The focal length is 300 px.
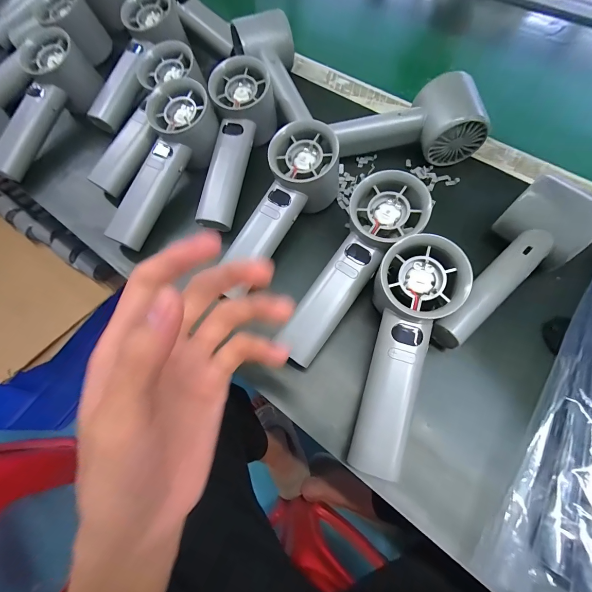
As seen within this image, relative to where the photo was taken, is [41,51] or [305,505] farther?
[305,505]

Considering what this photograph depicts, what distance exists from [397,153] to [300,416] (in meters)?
0.268

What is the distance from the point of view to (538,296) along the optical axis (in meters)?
0.253

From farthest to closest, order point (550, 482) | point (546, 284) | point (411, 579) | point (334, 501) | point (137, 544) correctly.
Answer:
point (334, 501) > point (411, 579) > point (546, 284) > point (550, 482) > point (137, 544)

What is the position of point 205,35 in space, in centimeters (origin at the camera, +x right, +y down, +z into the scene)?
(-11.2, -32.4, 37.4)

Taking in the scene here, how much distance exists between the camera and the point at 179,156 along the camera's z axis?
0.920 feet

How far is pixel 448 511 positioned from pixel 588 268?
8.54 inches

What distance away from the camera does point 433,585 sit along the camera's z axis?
37.3 centimetres

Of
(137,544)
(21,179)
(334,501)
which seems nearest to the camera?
(137,544)

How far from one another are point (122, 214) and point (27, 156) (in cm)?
15.1

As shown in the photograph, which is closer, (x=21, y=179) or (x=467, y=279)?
(x=467, y=279)

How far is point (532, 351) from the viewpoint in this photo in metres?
0.234

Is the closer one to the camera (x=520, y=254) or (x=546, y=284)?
(x=520, y=254)

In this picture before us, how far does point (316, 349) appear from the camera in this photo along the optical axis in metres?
0.227

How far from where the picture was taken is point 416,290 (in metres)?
0.208

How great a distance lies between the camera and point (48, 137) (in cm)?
32.8

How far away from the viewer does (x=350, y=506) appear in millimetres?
629

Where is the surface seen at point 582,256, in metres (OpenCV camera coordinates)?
(0.236, -0.032, 0.248)

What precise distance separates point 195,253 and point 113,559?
140 millimetres

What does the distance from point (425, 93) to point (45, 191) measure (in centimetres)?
39.5

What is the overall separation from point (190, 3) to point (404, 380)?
49.6 cm

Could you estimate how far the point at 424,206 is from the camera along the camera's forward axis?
0.717 ft

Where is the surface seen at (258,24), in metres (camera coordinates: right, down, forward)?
(-0.040, -0.286, 0.318)
